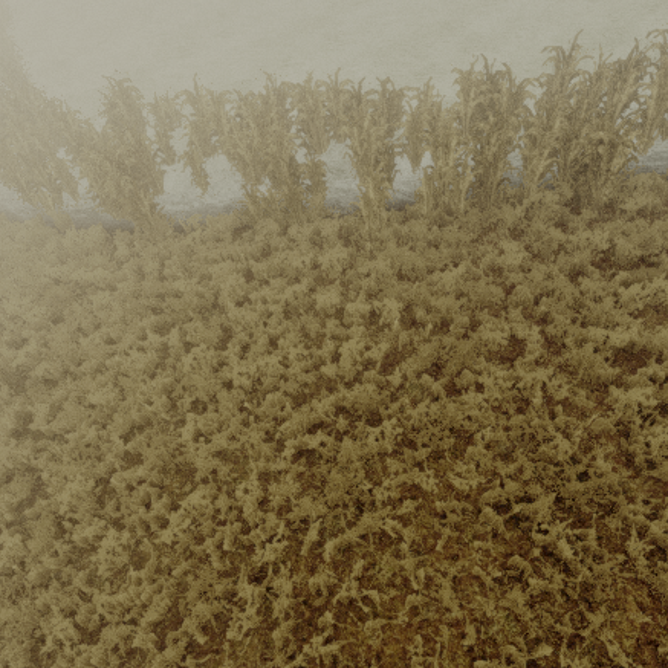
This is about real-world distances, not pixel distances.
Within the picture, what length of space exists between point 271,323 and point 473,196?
5.51m

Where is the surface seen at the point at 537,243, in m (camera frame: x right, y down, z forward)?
(3.76, -1.67, 9.31)

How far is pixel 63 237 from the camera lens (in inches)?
486

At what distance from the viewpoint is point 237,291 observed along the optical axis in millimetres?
9868

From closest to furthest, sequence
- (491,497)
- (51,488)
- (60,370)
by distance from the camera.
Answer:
1. (491,497)
2. (51,488)
3. (60,370)

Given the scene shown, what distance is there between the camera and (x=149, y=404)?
350 inches

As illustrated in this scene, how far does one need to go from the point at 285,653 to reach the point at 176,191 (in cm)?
1133

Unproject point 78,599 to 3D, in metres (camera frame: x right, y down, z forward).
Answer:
(-3.63, 3.78, 6.76)

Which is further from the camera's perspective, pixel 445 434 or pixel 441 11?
pixel 441 11

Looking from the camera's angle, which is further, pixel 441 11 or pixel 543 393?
pixel 441 11

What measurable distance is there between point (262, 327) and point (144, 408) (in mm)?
2539

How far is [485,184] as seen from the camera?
33.2 ft

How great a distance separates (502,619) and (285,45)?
2014cm

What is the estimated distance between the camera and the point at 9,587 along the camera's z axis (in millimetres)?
7102

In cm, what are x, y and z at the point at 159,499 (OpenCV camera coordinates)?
(-282, 266, 773)

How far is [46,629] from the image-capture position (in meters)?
6.42

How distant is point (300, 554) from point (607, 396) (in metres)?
5.20

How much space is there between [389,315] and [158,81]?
1590cm

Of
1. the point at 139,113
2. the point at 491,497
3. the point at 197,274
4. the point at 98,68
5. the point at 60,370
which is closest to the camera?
the point at 491,497

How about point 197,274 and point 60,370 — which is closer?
point 60,370

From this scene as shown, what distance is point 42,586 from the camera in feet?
23.5

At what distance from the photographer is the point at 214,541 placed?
6996mm

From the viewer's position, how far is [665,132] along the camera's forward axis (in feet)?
36.2
